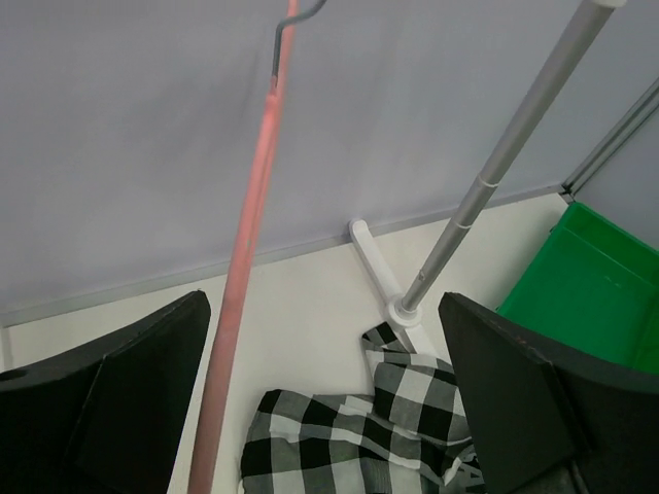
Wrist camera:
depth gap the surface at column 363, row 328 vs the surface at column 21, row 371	55.2 cm.
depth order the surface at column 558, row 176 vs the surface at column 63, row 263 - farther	The surface at column 558, row 176.
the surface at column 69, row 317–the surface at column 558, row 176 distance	97.8 cm.
